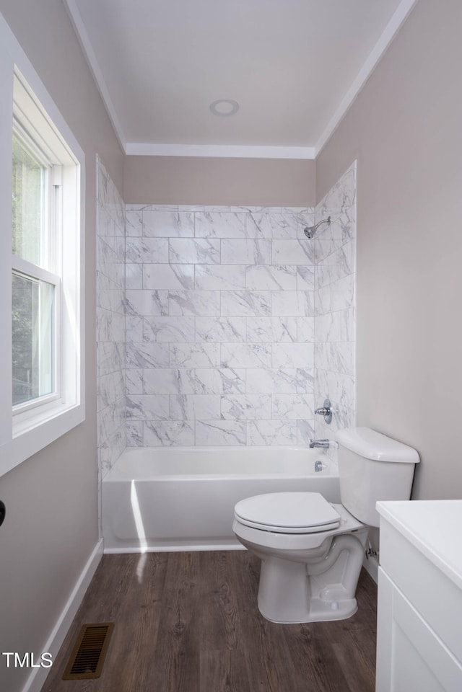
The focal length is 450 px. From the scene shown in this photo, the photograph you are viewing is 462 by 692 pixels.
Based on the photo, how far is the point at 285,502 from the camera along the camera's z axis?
2078 millimetres

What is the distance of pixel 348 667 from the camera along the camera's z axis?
164 centimetres

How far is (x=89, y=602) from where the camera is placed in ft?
6.73

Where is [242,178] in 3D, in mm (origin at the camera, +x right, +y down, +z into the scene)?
(83, -1248, 3357)

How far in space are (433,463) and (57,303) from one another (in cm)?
166

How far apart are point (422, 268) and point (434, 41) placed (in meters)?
0.82

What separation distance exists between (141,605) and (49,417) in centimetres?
101

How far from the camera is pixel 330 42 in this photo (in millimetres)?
2166

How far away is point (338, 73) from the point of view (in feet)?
7.97

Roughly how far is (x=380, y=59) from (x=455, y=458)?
186 cm

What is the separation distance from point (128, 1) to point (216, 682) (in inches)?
105

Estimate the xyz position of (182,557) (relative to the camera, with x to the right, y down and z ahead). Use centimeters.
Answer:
(-27, 118, 251)

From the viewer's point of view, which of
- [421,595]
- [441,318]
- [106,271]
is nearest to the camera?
[421,595]

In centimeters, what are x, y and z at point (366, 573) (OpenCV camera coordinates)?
(69, 117, 232)

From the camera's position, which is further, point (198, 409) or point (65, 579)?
point (198, 409)

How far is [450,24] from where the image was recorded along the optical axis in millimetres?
1549

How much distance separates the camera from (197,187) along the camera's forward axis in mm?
3342

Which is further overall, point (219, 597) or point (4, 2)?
point (219, 597)

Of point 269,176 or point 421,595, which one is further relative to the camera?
point 269,176

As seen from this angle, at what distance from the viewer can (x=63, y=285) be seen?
2020 millimetres

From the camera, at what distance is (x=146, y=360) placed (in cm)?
332

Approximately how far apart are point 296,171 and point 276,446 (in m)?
2.05

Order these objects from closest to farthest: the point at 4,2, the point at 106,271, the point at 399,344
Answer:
the point at 4,2 < the point at 399,344 < the point at 106,271
